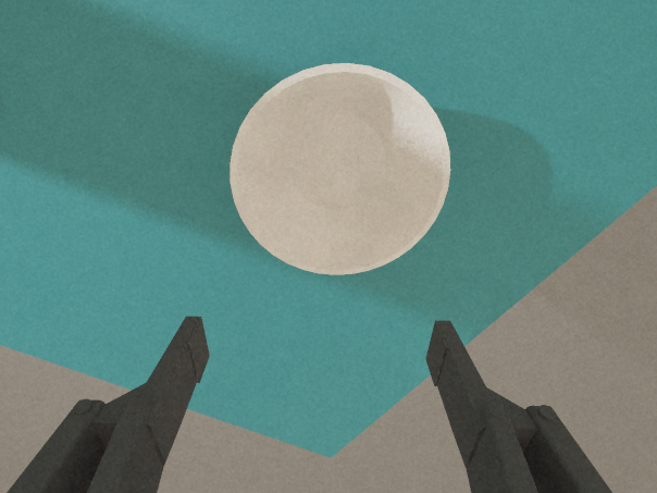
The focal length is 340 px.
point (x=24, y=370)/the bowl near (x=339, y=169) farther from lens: Point (x=24, y=370).
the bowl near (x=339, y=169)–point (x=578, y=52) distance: 123 mm.
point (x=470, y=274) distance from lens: 226 mm.
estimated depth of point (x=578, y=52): 161 mm.
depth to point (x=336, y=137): 175 mm.
